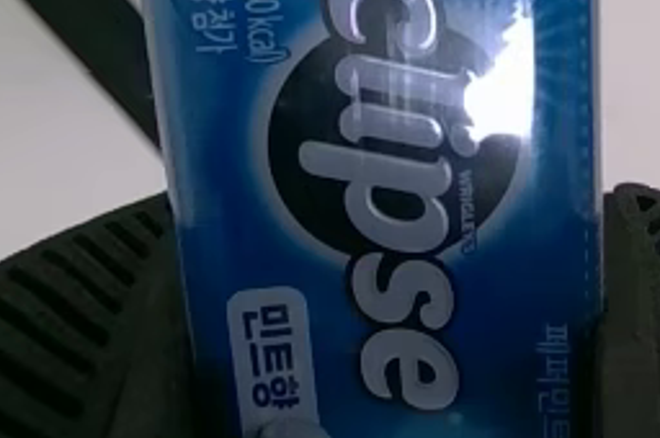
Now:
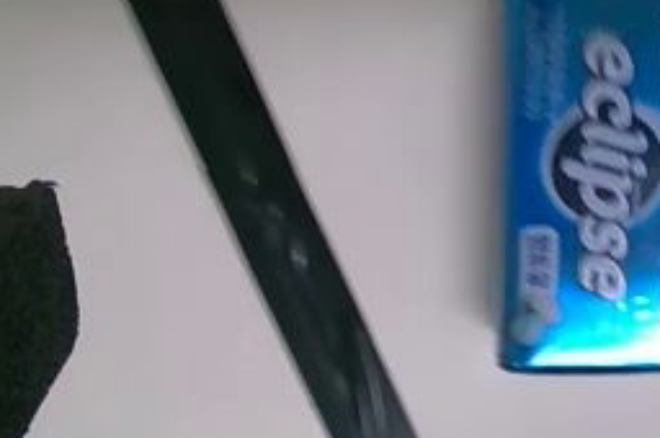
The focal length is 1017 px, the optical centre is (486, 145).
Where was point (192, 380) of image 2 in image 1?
hidden
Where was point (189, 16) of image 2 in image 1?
out of view
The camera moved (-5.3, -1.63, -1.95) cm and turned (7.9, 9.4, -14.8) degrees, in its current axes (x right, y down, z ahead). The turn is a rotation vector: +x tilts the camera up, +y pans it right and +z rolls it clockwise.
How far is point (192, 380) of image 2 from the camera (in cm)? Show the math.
In image 1: hidden, so can't triangulate
Depth ≈ 21.9 cm
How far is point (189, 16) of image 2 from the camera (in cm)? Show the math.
In image 1: out of view, so can't triangulate
Depth ≈ 20.6 cm
